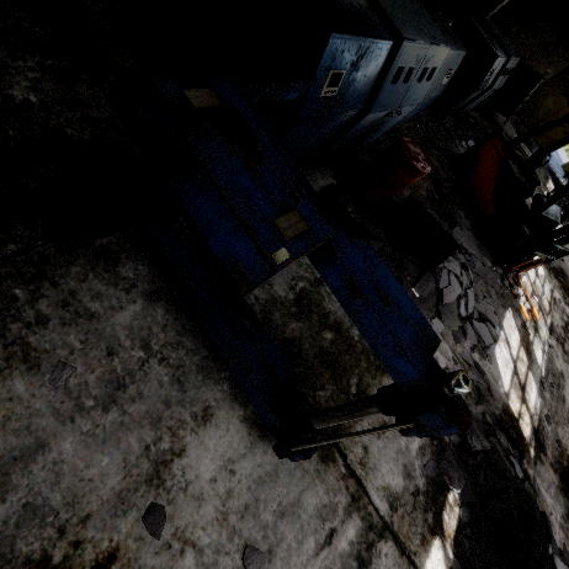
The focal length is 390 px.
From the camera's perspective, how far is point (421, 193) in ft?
24.2

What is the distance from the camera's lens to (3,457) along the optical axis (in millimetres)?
2273

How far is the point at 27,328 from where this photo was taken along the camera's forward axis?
2553 mm

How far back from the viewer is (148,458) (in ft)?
9.02

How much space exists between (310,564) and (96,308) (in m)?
2.51

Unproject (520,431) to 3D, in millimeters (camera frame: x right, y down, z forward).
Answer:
(3450, 2103, 6091)

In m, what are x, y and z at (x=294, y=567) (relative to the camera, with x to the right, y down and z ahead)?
(0.08, 2.05, 3.14)

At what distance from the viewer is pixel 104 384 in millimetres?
2729

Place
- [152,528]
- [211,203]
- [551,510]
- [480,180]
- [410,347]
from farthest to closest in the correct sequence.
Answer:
1. [480,180]
2. [551,510]
3. [152,528]
4. [410,347]
5. [211,203]

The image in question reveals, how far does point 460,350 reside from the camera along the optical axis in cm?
593

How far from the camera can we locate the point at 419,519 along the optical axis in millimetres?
4128

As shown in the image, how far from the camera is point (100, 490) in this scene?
2.52 metres

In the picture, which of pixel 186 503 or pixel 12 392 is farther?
pixel 186 503

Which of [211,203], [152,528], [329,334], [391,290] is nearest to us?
[211,203]

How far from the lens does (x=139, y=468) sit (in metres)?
2.70

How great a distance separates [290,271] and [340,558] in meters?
2.52

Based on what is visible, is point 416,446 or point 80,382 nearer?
point 80,382

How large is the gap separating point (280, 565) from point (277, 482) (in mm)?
518

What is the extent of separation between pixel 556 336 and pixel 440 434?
814 cm

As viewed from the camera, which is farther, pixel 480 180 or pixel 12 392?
pixel 480 180

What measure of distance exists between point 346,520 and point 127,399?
7.06 ft

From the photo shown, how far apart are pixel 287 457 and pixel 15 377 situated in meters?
1.94

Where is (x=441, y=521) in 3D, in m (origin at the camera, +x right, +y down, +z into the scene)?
(1.59, 2.37, 4.31)
